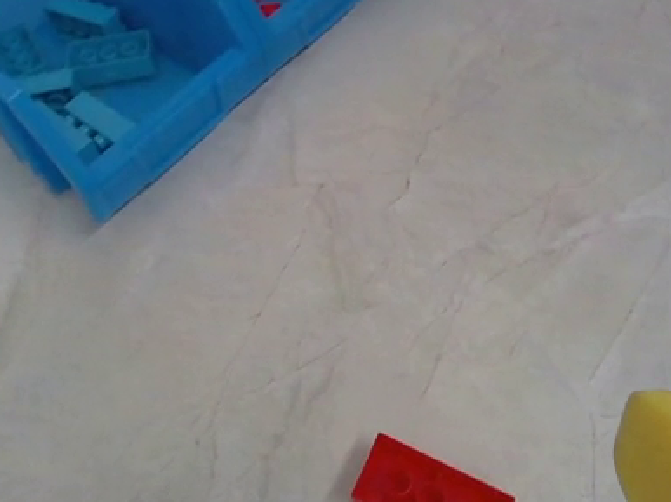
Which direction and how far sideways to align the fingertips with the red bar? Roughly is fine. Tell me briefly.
I'd say 71 mm right.
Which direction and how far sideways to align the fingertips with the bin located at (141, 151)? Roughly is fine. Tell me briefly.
I'd say 77 mm left.
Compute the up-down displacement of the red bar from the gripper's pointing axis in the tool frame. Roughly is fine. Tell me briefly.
Roughly 187 mm down.
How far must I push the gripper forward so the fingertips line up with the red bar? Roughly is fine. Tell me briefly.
I'd say 135 mm.
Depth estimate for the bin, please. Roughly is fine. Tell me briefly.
The depth is 408 mm.
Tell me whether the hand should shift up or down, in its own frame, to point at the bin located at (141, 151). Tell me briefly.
Shift down.
